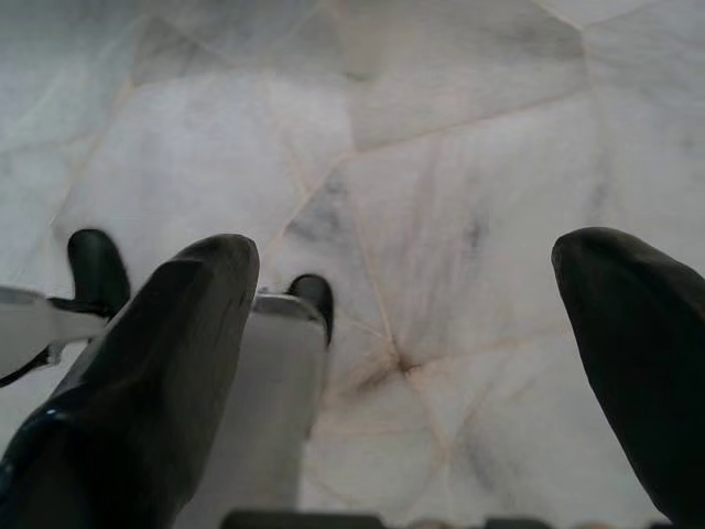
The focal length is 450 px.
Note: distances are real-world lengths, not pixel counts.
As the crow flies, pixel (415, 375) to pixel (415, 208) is 23.7 centimetres.
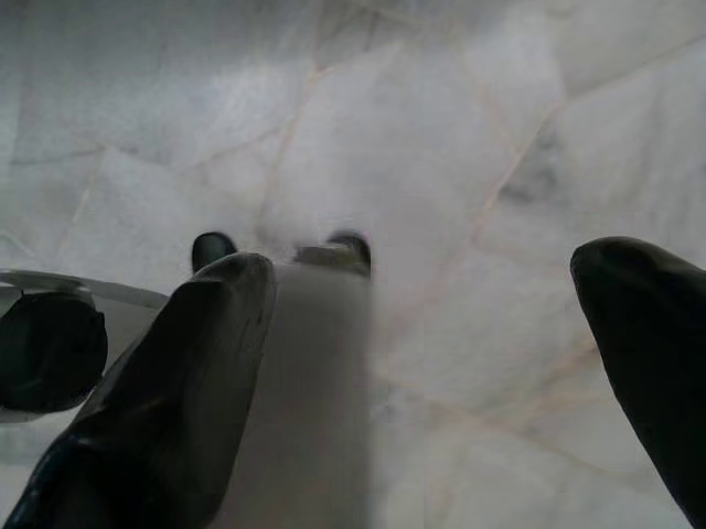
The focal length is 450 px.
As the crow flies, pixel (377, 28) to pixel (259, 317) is 56.9 centimetres.
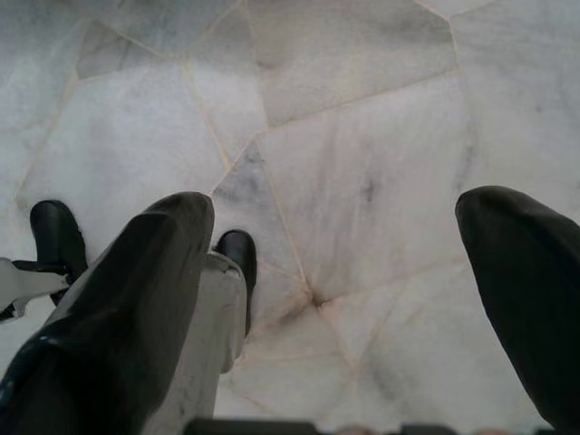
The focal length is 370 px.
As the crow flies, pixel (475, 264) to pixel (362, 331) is 58.9 centimetres.
